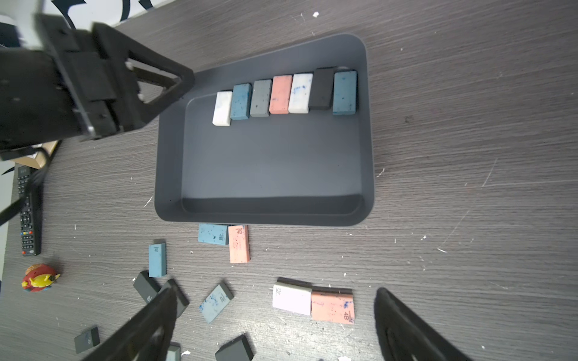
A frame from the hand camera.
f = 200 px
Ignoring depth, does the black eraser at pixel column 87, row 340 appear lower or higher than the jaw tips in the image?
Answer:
Lower
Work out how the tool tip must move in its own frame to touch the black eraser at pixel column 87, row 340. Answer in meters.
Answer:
0.312 left, 0.271 down, 0.118 forward
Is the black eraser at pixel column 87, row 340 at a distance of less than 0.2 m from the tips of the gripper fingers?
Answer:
No
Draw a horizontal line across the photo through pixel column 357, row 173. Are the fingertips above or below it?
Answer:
Below
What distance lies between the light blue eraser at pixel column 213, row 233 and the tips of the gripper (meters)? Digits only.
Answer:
0.202
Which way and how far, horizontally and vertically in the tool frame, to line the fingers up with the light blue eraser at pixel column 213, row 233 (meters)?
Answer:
0.093 left, 0.094 down
